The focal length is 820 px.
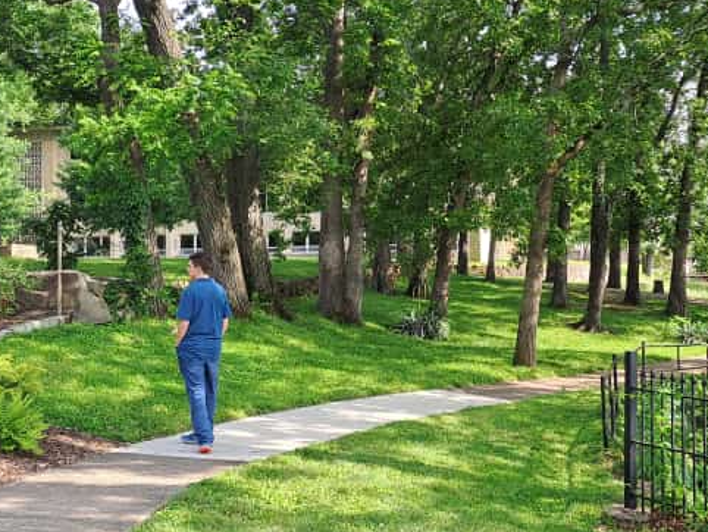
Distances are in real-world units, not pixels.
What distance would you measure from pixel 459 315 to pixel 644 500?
18.8 meters

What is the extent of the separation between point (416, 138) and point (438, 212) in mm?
2150

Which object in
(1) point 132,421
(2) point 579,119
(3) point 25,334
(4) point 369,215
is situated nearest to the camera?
(1) point 132,421

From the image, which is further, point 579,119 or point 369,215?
point 369,215

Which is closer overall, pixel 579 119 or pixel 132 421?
pixel 132 421

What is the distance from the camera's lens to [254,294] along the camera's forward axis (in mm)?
19009

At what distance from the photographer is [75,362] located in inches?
469

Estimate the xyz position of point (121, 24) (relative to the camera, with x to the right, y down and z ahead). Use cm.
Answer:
(-432, -457, 1596)

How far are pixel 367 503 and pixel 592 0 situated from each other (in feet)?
43.2

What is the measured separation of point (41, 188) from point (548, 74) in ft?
109

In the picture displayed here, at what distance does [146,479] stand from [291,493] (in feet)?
4.67

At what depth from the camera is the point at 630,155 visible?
55.8 ft

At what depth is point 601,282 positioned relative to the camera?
1016 inches

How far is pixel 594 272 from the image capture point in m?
26.2

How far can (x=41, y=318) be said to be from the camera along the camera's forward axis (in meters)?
15.4

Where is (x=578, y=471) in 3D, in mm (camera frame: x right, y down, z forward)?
(2432, 2211, 8695)

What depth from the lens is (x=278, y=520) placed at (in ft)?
20.5

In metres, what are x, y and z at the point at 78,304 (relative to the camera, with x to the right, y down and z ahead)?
(-5.29, 0.74, 16.83)

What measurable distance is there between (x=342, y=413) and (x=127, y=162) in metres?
6.03

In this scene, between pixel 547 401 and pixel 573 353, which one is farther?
pixel 573 353

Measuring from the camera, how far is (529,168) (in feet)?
58.6

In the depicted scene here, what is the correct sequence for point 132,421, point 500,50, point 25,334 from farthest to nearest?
point 500,50 > point 25,334 > point 132,421

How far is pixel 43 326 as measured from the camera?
14.2 metres
